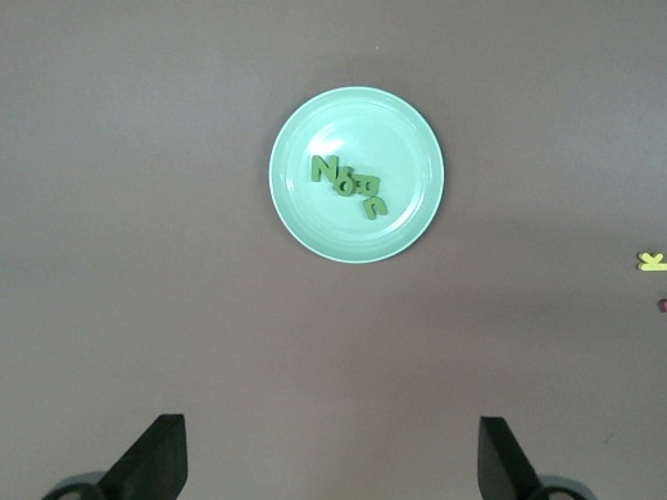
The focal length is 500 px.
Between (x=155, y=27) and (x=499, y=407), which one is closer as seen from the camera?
(x=155, y=27)

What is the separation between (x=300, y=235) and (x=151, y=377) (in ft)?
0.926

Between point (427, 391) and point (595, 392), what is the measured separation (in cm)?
21.5

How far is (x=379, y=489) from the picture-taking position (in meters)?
0.663

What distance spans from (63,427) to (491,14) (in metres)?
0.754

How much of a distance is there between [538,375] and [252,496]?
41.9 cm

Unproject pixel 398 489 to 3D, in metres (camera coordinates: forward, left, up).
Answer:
(0.660, -0.088, -0.323)

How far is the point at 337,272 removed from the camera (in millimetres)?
615

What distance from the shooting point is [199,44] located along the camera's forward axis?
1.911 feet

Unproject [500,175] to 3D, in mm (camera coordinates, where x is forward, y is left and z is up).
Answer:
(575, -197, 88)

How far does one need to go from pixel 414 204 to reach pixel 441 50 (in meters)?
0.176

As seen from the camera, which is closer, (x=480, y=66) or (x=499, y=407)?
(x=480, y=66)

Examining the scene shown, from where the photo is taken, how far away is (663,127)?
0.548 m

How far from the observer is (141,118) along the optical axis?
60.4 cm

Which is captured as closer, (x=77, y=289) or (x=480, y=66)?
(x=480, y=66)

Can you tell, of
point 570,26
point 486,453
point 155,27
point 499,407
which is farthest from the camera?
point 499,407

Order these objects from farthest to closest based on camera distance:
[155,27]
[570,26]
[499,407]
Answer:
1. [499,407]
2. [155,27]
3. [570,26]

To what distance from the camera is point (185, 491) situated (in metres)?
0.690

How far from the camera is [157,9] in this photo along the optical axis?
0.580 m

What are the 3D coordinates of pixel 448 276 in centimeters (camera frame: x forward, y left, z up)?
(60.3, -14.1, -3.2)

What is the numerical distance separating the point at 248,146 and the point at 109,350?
324 mm

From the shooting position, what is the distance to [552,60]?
548 millimetres

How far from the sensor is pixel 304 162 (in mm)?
587
